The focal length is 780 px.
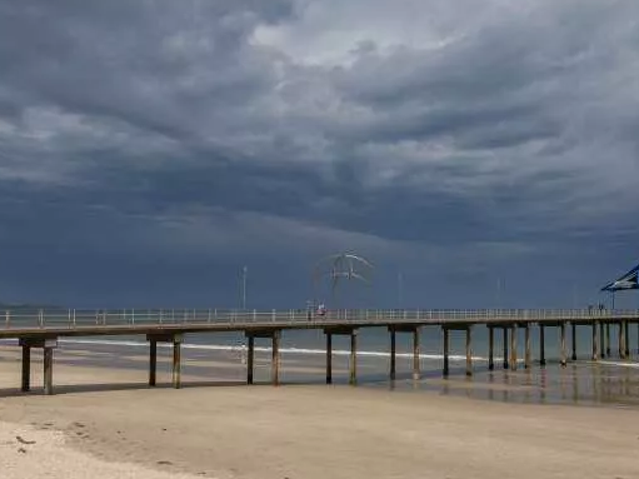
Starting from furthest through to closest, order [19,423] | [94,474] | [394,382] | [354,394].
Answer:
1. [394,382]
2. [354,394]
3. [19,423]
4. [94,474]

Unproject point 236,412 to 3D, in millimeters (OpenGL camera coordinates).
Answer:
(-2980, -6410, -29045)

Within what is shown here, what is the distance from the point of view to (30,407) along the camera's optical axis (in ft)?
94.3

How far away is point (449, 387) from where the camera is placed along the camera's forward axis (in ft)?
142

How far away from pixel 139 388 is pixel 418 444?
60.9 feet

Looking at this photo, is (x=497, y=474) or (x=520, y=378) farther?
(x=520, y=378)

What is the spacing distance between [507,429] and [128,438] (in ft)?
39.0

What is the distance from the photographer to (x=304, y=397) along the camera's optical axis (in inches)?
1372

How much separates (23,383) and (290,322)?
14145mm

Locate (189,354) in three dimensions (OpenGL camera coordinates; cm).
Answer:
(-1071, -972, -6603)

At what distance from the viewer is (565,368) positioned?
55.7 metres

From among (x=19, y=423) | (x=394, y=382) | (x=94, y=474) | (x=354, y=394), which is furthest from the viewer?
(x=394, y=382)

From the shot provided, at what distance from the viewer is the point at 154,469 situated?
716 inches

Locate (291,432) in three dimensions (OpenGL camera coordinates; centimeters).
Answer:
(-81, -608, -2459)

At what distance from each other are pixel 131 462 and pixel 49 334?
1591 cm

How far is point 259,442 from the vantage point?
22641 millimetres

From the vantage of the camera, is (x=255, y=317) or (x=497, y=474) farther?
(x=255, y=317)

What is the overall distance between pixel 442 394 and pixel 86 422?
18.7 meters

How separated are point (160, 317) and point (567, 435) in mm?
23644

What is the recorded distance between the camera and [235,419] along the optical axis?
2708 centimetres

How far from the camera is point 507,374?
168 ft

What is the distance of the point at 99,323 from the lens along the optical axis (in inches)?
1516

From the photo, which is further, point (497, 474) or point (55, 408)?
point (55, 408)
